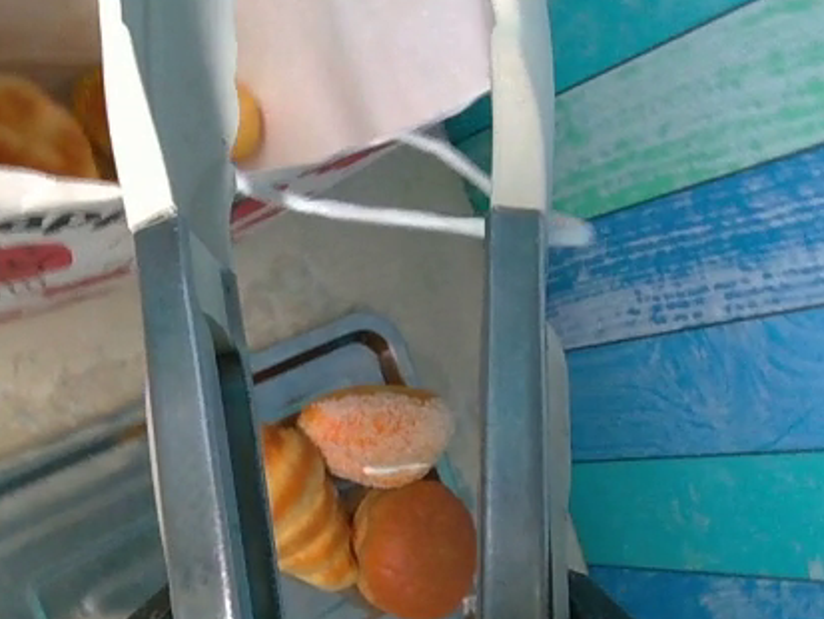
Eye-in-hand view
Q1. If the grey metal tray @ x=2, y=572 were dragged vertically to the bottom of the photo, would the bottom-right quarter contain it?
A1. no

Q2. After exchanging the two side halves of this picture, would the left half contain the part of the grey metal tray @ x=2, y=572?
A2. no

